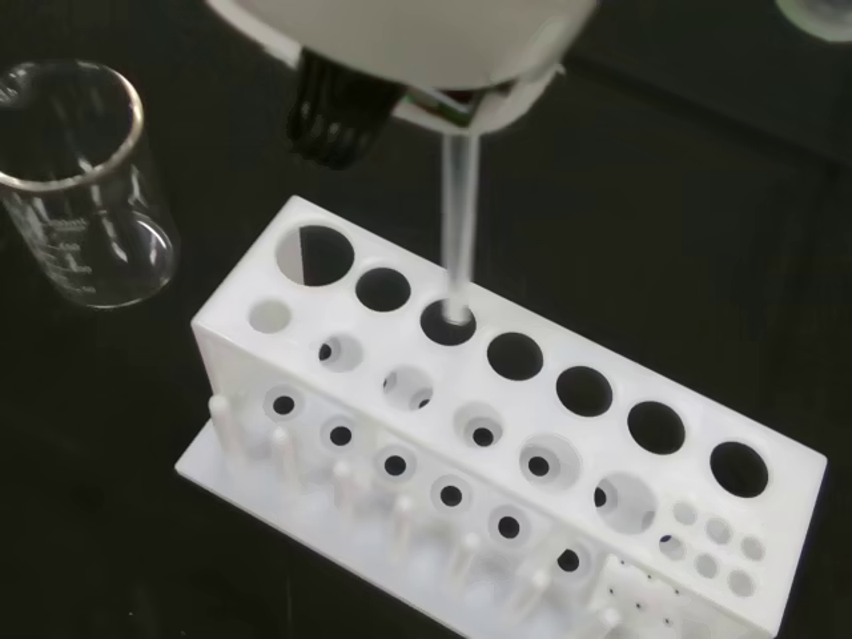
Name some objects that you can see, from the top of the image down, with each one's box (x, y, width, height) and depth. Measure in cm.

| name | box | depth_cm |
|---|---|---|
| clear glass beaker | [0, 61, 178, 248] | 31.4 |
| white plastic test tube rack | [177, 198, 648, 441] | 28.0 |

